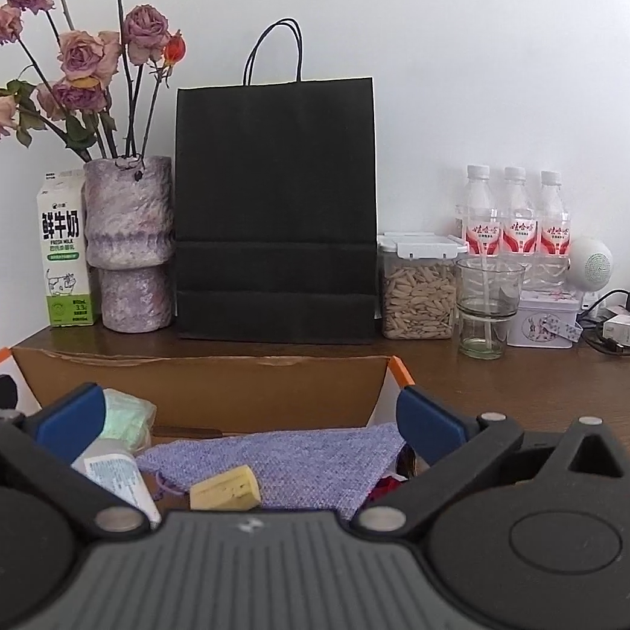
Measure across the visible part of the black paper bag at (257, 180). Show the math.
Physical size ≈ 25.2 cm
Edges: (176, 180), (374, 181)
Apparent size = √((374 - 176)² + (181 - 180)²) = 198 px
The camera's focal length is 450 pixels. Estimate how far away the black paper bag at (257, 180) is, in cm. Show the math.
Depth = focal length · physical size / apparent size = 450 · 25.2 / 198 = 57.3 cm
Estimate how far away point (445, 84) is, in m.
0.580
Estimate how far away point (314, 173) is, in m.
0.538
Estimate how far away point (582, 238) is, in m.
0.561
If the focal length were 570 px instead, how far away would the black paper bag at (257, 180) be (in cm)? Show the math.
Depth = focal length · physical size / apparent size = 570 · 25.2 / 198 = 72.5 cm
